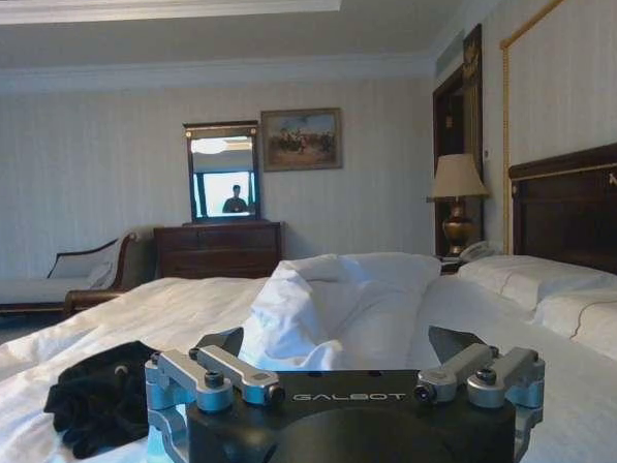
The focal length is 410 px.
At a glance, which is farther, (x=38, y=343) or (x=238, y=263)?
(x=238, y=263)

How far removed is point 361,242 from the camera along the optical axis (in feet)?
13.686

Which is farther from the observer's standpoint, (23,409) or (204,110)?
(204,110)

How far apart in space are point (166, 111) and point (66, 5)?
1199mm

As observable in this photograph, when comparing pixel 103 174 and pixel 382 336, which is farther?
pixel 103 174

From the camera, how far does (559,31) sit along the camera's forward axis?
199.9cm

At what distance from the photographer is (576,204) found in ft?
6.047

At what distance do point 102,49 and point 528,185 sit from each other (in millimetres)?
3604

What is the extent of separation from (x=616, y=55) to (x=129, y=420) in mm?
2093

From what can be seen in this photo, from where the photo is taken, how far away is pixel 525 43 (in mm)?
2318

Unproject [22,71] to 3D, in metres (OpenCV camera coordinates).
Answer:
(-2.828, -1.578, 4.084)

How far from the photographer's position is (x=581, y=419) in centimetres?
72.5

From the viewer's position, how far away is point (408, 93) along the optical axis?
409.0 centimetres

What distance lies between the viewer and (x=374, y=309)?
1.061m

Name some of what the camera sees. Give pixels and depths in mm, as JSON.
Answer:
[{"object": "clothes", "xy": [101, 397], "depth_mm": 733}]

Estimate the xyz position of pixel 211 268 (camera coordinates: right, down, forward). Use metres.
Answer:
(-0.880, 0.333, 3.705)

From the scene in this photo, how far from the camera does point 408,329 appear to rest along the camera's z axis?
1.090 meters

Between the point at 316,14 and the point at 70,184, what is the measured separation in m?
2.913
